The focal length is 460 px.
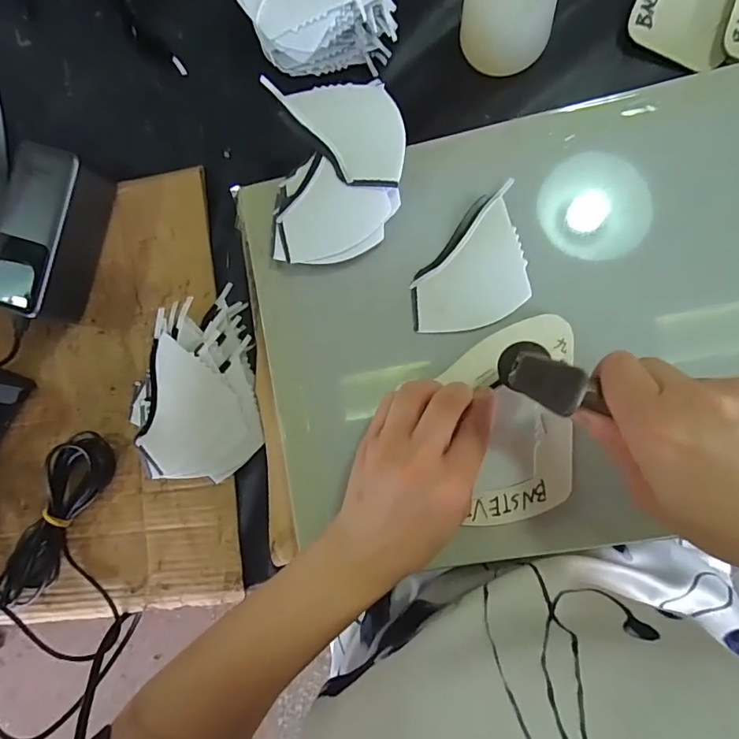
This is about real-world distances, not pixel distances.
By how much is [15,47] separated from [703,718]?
2.214 feet

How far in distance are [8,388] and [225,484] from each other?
0.20 m

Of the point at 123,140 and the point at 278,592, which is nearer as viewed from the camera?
the point at 278,592

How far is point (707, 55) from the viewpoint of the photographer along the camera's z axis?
1.096ft

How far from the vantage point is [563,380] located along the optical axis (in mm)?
198

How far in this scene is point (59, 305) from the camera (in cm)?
39.7

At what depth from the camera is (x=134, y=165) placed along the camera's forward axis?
1.306 ft

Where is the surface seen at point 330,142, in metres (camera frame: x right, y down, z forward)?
(-0.027, -0.154, 0.315)

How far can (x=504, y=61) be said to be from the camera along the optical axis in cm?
35.5

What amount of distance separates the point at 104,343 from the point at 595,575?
42.6cm

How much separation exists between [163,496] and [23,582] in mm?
128

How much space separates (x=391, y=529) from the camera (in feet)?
0.84

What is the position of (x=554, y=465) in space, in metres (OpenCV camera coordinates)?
(0.119, 0.062, 0.299)

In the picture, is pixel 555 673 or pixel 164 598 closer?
pixel 555 673

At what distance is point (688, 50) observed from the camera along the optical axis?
0.34m

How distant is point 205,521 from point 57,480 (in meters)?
0.13

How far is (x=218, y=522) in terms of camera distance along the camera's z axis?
1.219ft

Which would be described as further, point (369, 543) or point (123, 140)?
point (123, 140)

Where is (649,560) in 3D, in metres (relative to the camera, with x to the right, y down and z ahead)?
(0.214, 0.146, 0.354)

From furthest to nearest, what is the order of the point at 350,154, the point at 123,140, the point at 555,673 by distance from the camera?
the point at 123,140 → the point at 350,154 → the point at 555,673

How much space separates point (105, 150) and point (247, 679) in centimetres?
42.7

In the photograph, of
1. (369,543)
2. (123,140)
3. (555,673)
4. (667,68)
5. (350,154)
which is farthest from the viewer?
(123,140)

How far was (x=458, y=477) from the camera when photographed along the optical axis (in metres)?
0.25
